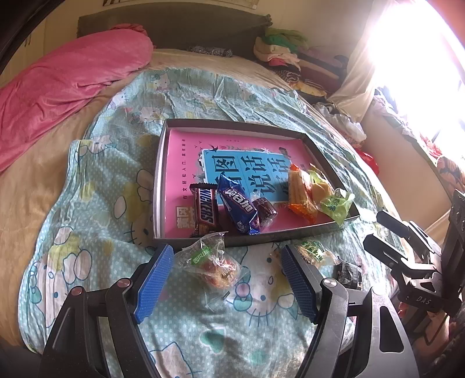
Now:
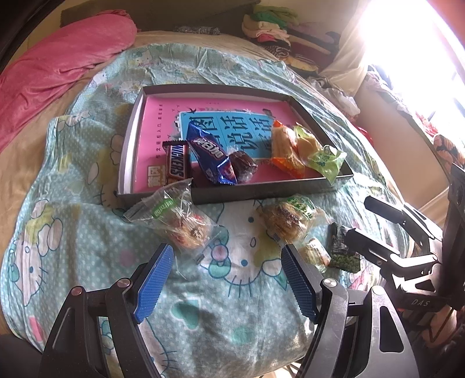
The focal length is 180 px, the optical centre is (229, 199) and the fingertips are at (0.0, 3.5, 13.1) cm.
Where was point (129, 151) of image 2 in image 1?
[158, 191]
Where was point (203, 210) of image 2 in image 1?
[230, 253]
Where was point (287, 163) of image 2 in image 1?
[302, 209]
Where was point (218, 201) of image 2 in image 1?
[243, 244]
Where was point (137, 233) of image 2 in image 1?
[171, 273]
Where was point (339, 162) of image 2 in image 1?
[348, 205]
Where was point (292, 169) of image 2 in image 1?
[306, 213]
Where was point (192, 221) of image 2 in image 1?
[226, 268]
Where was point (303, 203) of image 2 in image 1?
[315, 246]
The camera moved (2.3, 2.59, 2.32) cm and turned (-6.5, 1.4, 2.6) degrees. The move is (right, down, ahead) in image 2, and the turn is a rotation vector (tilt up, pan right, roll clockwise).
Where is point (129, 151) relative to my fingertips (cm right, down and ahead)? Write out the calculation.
Same point in image 1: (158, 191)
Lens distortion: too large to triangulate
Depth by eye: about 17.5 cm
Right of the camera: about -11.2 cm
Down from the camera: about -5.4 cm
From the fingertips = (right, down, depth) - fingertips = (-11.2, -5.4, 17.5) - (0.0, 3.5, 13.1) = (-11.2, -8.9, 4.4) cm
Is that point where the fingertips would close? no
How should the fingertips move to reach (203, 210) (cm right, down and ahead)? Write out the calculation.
Same point in image 1: (230, 253)
Lens distortion: small
Corrected for the turn = (230, 253) rotated by (6.5, -1.4, -2.6) degrees = (228, 231)
Shift in x = 228 - 203 = 25 px
Pixels from centre = 228 - 229 = -1 px
Depth = (focal length * move right - pixels from centre * move ahead) / shift = (180 * 2.3 - (-1) * 2.32) / 25 = (414 - (-2.32)) / 25 = 416.32 / 25 = 16.7 cm
Right of the camera = (x - centre x) * depth / focal length = (203 - 229) * 16.7 / 180 = -2.4 cm
Down from the camera = (y - centre y) * depth / focal length = (210 - 199) * 16.7 / 180 = 1.0 cm
From the fingertips = (right, down, depth) - fingertips = (-2.4, 1.0, 16.7) - (0.0, 3.5, 13.1) = (-2.4, -2.5, 3.6) cm
Is that point where the fingertips would close? no
